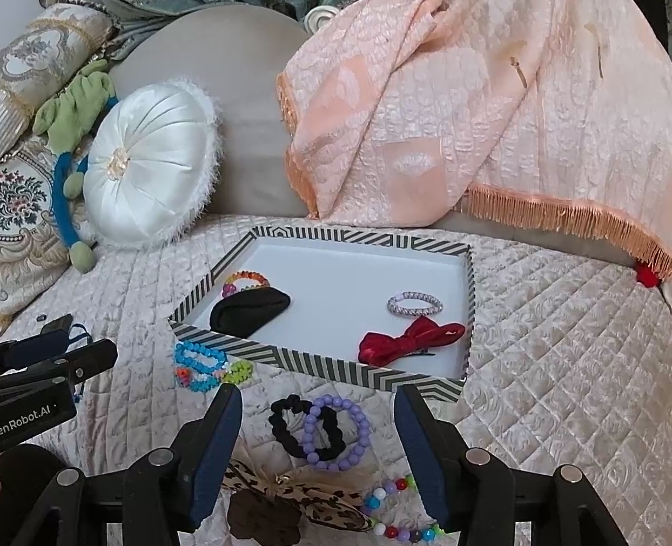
Prompt: Depth to the quilted bed cover near (x=552, y=383), please. Measure in millimeters. Number only.
Response: 275

Prompt: Is the point at (x=271, y=459) more in the foreground than the striped tray near (x=310, y=358)?
Response: Yes.

Prompt: In this image, is the point at (x=343, y=395) over 200 millimeters away from the camera?
Response: Yes.

Prompt: How far do you reckon the striped tray near (x=310, y=358) is from the red bow near (x=410, y=338)? Measure in millimeters. Number only.
Response: 101

Prompt: What's the difference between how far the point at (x=357, y=63) is and how far the point at (x=539, y=78) is from the camera? Measure in millimeters. Number only.
Response: 101

Prompt: Checking: how far is the red bow near (x=410, y=338) from my camera right now? Measure in millimeters. Number only.
Response: 319

Prompt: Which one is closer to the lens, the point at (x=424, y=44) or the point at (x=179, y=376), in this image?
Response: point at (x=179, y=376)

Prompt: I'd like the distance from the camera to the point at (x=311, y=260). Measure in millimeters. Number only.
Response: 486

